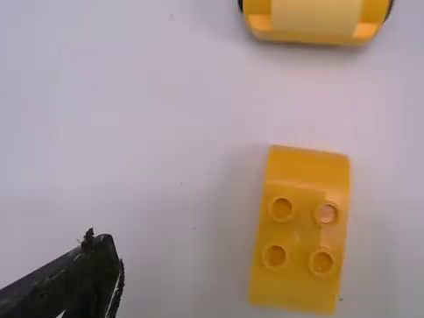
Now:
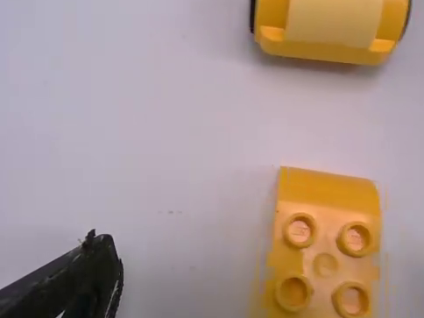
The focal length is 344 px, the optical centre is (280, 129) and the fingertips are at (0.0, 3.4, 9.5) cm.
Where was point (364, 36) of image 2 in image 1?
[347, 23]
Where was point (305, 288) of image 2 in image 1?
[284, 253]
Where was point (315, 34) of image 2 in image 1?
[299, 23]
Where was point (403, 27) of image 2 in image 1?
[388, 9]
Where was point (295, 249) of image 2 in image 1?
[276, 222]
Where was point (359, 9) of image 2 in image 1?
out of view
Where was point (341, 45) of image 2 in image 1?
[325, 32]
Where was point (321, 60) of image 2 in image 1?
[308, 41]
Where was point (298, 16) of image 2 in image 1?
[281, 8]
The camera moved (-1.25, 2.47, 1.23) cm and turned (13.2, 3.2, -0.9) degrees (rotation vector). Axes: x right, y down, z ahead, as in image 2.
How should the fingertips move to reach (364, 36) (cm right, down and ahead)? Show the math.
Same point in image 1: (347, 23)
Lens distortion: small
Without the rotation = (347, 23) rotated by (-13.2, -3.2, 0.9) degrees = (326, 107)
Shift in y = 107 - 36 = 71 px
Pixels from centre = 107 - 129 = -22 px
Depth = (focal length * move down - pixels from centre * move ahead) / shift = (344 * 2.47 - (-22) * 1.23) / 71 = (849.68 - (-27.06)) / 71 = 876.74 / 71 = 12.3 cm
Right of the camera = (x - centre x) * depth / focal length = (364 - 280) * 12.3 / 344 = 3.0 cm
Down from the camera = (y - centre y) * depth / focal length = (36 - 129) * 12.3 / 344 = -3.3 cm
From the fingertips = (right, down, depth) - fingertips = (3.0, -3.3, 12.3) - (0.0, 3.4, 9.5) = (3.0, -6.7, 2.8) cm
If I closed now, would that point be between the fingertips? no
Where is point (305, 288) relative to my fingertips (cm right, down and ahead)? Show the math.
Same point in image 1: (284, 253)
Lens distortion: small
Without the rotation = (284, 253) rotated by (-13.2, -3.2, 0.9) degrees = (261, 353)
Shift in y = 353 - 288 = 65 px
Pixels from centre = 353 - 129 = 224 px
Depth = (focal length * move down - pixels from centre * move ahead) / shift = (344 * 2.47 - 224 * 1.23) / 65 = (849.68 - 275.52) / 65 = 574.16 / 65 = 8.8 cm
Right of the camera = (x - centre x) * depth / focal length = (305 - 280) * 8.8 / 344 = 0.6 cm
Down from the camera = (y - centre y) * depth / focal length = (288 - 129) * 8.8 / 344 = 4.1 cm
From the fingertips = (right, down, depth) - fingertips = (0.6, 4.1, 8.8) - (0.0, 3.4, 9.5) = (0.6, 0.7, -0.7) cm
If I closed now, would that point be between the fingertips? yes
